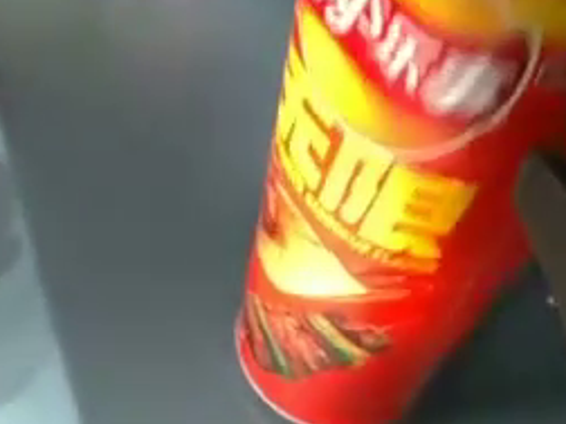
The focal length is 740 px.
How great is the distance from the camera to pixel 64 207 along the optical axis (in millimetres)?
291

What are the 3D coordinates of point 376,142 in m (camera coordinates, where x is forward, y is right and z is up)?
(0.134, 0.016, 0.012)

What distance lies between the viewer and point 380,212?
148mm

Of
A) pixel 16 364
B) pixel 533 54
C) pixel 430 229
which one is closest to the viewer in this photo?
pixel 533 54

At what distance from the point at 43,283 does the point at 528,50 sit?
213 millimetres

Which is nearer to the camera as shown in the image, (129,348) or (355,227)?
(355,227)

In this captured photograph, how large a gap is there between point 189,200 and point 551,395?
0.151 m

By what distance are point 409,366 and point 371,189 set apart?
0.252ft

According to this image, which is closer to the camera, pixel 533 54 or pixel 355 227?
pixel 533 54

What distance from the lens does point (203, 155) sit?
0.313 meters

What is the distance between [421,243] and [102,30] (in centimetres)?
24.1

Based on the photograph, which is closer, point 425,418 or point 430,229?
point 430,229

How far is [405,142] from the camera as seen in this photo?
0.430 feet

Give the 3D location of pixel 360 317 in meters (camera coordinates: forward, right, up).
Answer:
(0.178, 0.018, -0.025)

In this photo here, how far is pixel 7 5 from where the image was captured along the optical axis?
0.342 meters

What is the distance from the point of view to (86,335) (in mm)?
265

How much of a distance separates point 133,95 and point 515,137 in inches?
8.99

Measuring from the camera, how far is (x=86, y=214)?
292mm

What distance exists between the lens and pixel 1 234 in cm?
28.1

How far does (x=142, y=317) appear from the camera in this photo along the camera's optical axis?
0.272m

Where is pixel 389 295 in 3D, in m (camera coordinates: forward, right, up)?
(0.169, 0.023, -0.018)

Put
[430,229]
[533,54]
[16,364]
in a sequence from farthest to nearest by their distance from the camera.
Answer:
[16,364]
[430,229]
[533,54]

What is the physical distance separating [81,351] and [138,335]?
21mm
